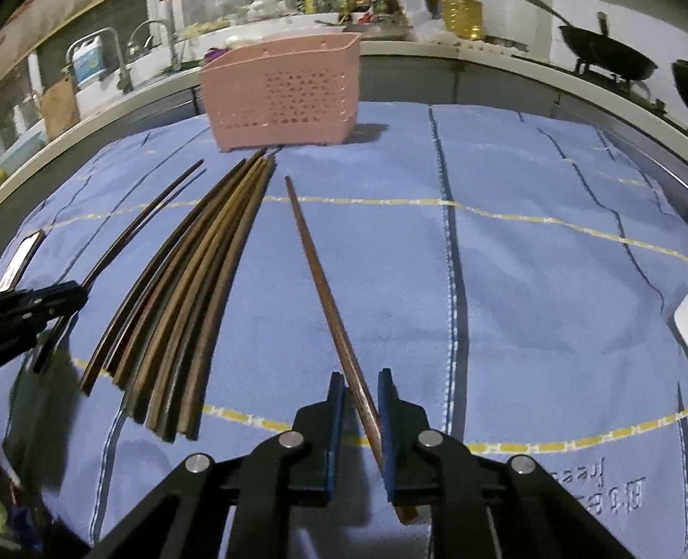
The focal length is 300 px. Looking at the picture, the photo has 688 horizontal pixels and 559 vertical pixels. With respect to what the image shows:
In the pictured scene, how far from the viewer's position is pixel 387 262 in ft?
0.56

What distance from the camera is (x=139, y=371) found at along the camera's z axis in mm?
129

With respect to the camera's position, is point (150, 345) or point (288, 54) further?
point (288, 54)

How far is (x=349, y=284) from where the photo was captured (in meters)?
0.16

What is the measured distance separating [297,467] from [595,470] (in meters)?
0.13

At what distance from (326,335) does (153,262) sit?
142 millimetres

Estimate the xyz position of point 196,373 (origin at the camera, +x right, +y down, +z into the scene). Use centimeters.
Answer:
(-7.2, 4.4, 13.0)

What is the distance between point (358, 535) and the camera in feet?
0.27

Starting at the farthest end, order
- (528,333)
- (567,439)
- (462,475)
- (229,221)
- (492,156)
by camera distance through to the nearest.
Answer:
(492,156) → (229,221) → (528,333) → (567,439) → (462,475)

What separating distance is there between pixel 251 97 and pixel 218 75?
46mm

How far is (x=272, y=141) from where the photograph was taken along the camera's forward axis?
29.6cm

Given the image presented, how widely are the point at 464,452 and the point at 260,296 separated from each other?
129 millimetres

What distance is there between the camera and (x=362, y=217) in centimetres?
20.0

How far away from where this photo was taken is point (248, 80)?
24.5cm

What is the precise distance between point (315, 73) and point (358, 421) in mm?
280

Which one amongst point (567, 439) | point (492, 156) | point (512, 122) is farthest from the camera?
point (512, 122)

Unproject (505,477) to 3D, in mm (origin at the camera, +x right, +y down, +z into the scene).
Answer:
(39, 48, 55)

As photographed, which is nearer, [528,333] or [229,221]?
[528,333]

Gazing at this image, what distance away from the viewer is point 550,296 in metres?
0.14

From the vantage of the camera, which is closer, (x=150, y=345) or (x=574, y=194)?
(x=150, y=345)

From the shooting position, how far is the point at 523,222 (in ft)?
0.62

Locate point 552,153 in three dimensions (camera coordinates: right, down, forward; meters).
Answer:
(0.244, -0.158, 0.277)

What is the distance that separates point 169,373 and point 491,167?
294mm
